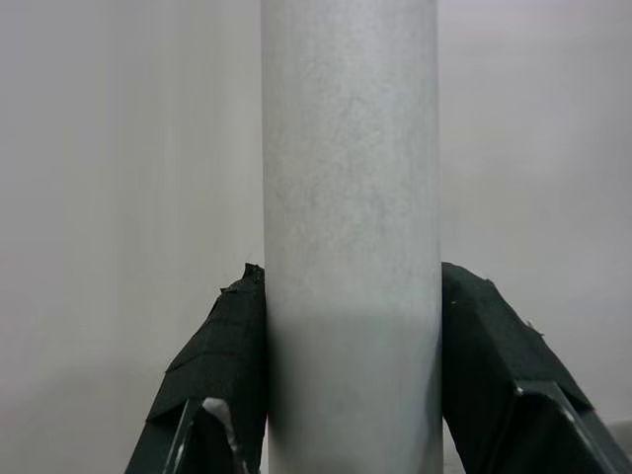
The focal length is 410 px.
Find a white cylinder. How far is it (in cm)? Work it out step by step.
Location: (352, 160)
Edges: (264, 238), (437, 235)
Apparent span = sqrt((437 - 264)^2 + (238 - 235)^2) = 173 px
Real span ≈ 3.2 cm
Distance from the camera = focal length * real span / apparent span = 410 * 3.2 / 173 = 7.6 cm
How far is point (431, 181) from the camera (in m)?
0.075
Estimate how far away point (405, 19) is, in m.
0.072
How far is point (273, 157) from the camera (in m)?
0.077
